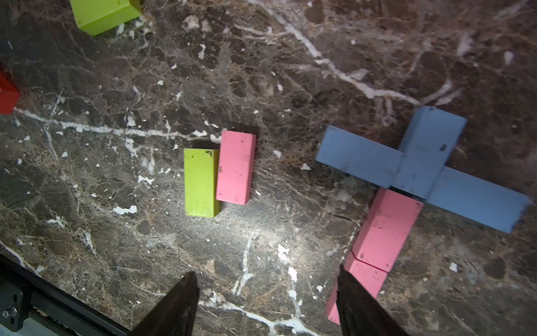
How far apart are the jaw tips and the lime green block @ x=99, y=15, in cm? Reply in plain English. My estimate: 24.9 cm.
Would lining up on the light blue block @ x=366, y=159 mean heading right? yes
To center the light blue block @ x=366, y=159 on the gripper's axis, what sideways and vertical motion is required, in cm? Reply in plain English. The in-plane displacement from the gripper axis to the light blue block @ x=366, y=159 amounts to 7.9 cm to the right and 3.0 cm up.
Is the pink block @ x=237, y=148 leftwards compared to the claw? yes
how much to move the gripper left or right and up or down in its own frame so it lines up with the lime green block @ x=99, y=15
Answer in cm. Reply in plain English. It's 15.2 cm to the left and 13.0 cm up in the gripper's frame.
